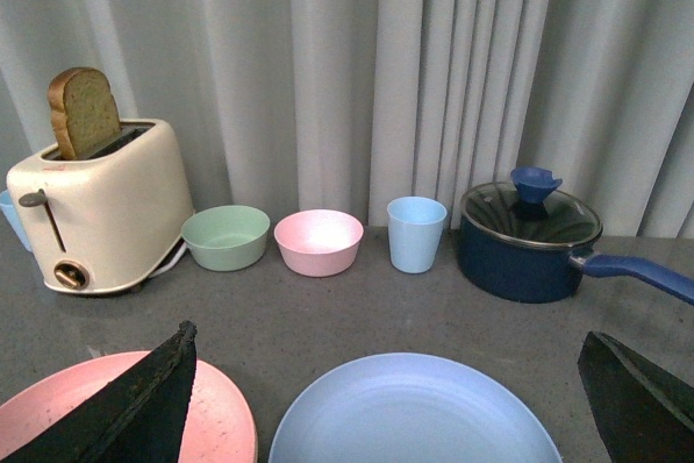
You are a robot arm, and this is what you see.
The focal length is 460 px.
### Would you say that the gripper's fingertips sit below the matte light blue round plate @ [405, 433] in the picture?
No

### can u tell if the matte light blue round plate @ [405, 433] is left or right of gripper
Right

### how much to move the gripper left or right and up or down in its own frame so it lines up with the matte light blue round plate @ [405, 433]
4.0 cm right, then 26.3 cm down

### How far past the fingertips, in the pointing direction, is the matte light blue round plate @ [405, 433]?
17.8 cm

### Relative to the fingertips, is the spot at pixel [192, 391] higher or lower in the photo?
Lower

